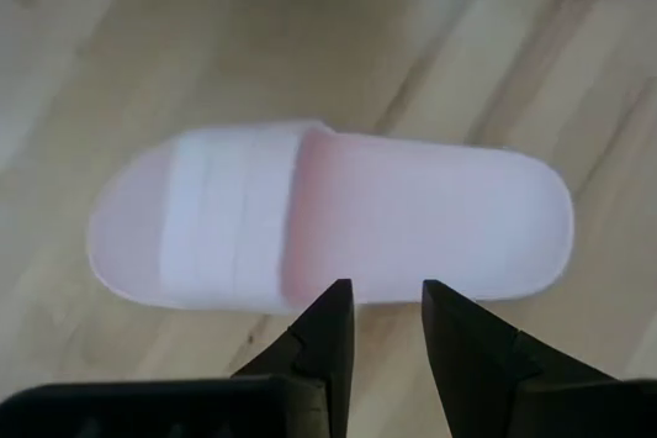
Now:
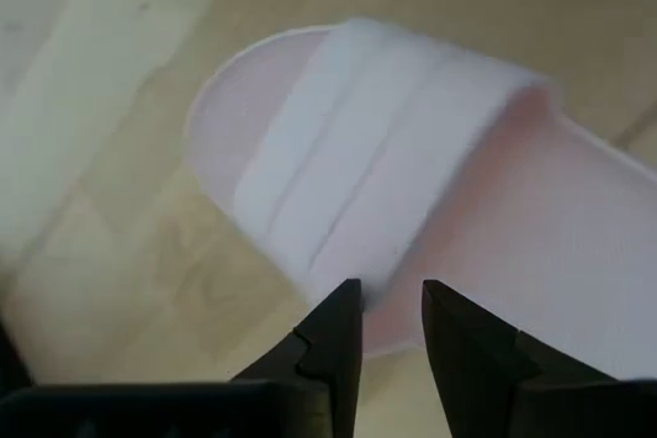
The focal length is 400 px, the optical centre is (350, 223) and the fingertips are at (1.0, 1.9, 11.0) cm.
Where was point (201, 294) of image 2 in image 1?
[80, 357]
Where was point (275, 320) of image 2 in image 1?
[150, 361]
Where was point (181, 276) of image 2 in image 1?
[61, 347]
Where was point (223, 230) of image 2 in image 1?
[91, 298]
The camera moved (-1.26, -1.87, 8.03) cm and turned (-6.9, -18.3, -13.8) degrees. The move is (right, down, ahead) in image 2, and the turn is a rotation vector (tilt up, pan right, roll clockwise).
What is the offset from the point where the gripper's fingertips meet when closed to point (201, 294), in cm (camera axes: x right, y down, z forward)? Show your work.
Match in image 1: (80, 357)
Lens distortion: small
With the camera's turn undone = (80, 357) rotated by (6.9, 18.3, 13.8) degrees = (226, 248)
Shift in y = 248 - 294 = -46 px
Pixels from centre = 248 - 223 = 25 px
Depth = (focal length × move down - pixels from centre × move ahead) / shift = (400 × (-1.87) - 25 × 8.03) / (-46) = (-748 - 200.75) / (-46) = -948.75 / (-46) = 20.6 cm
Right of the camera = (x - centre x) × depth / focal length = (201 - 350) × 20.6 / 400 = -7.7 cm
Down from the camera = (y - centre y) × depth / focal length = (294 - 223) × 20.6 / 400 = 3.7 cm
Offset = (right, down, depth) - fingertips = (-7.7, 3.7, 20.6) - (1.0, 1.9, 11.0) = (-8.7, 1.8, 9.6) cm
Between the fingers? no
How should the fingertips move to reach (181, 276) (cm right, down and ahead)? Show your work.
Match in image 1: (61, 347)
Lens distortion: small
With the camera's turn undone = (61, 347) rotated by (6.9, 18.3, 13.8) degrees = (215, 235)
Shift in y = 235 - 276 = -41 px
Pixels from centre = 235 - 223 = 12 px
Depth = (focal length × move down - pixels from centre × move ahead) / shift = (400 × (-1.87) - 12 × 8.03) / (-41) = (-748 - 96.36) / (-41) = -844.36 / (-41) = 20.6 cm
Right of the camera = (x - centre x) × depth / focal length = (181 - 350) × 20.6 / 400 = -8.7 cm
Down from the camera = (y - centre y) × depth / focal length = (276 - 223) × 20.6 / 400 = 2.7 cm
Offset = (right, down, depth) - fingertips = (-8.7, 2.7, 20.6) - (1.0, 1.9, 11.0) = (-9.7, 0.8, 9.6) cm
Between the fingers? no
